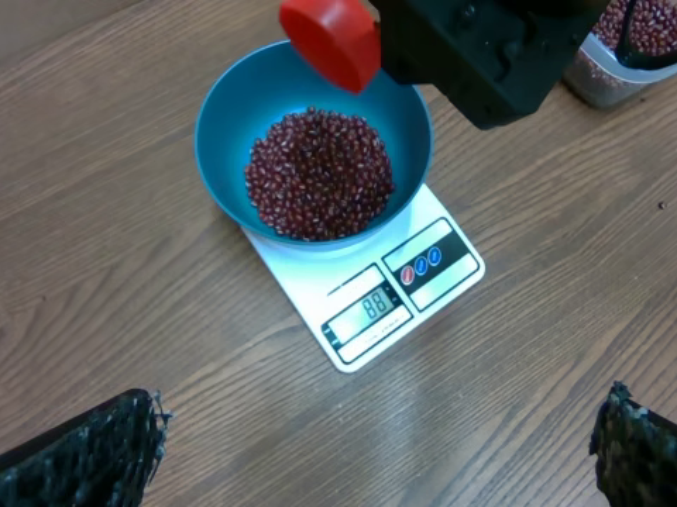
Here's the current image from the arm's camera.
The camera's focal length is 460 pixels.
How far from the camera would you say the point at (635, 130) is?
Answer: 43.8 cm
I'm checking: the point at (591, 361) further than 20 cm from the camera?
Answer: yes
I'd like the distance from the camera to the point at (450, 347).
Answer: 37.7 cm
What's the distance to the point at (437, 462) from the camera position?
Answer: 35.0 cm
